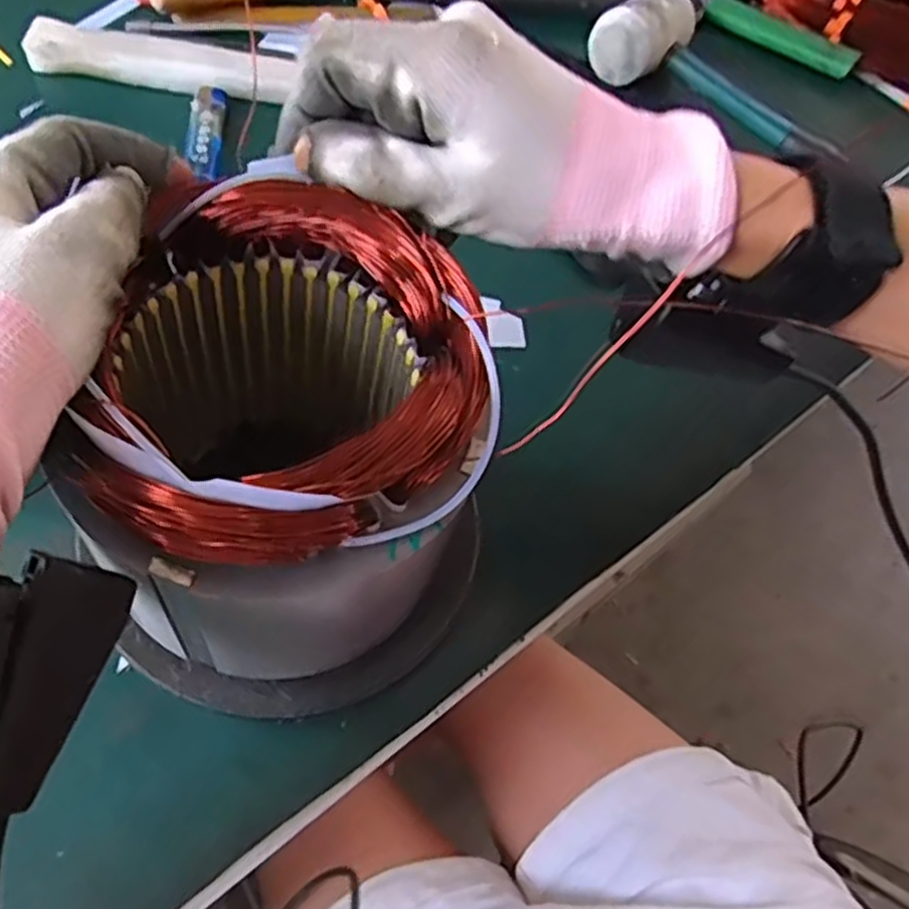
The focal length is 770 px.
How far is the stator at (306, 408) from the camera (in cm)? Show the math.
Edge pixels: (268, 161), (268, 721)
Actual size ≈ 22.5 cm
Size in pixels = 721 − 161 = 560 px
Distance from the camera = focal length × actual size ÷ size in pixels = 770 × 22.5 ÷ 560 = 30.9 cm
